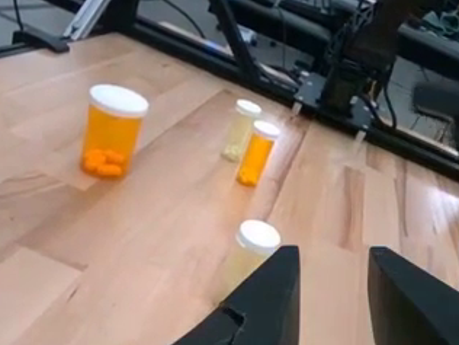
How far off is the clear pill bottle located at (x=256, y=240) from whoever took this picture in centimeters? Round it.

30 centimetres

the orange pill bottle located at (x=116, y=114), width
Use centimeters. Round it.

4 centimetres

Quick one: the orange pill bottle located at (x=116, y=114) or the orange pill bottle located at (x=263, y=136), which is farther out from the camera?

The orange pill bottle located at (x=263, y=136)

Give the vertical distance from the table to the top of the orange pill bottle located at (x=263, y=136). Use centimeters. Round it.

6 centimetres

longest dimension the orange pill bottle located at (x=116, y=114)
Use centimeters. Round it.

8 centimetres

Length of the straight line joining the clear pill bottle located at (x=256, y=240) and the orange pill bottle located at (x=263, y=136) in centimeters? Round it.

18 centimetres

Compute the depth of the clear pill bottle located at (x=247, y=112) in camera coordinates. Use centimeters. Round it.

49 centimetres

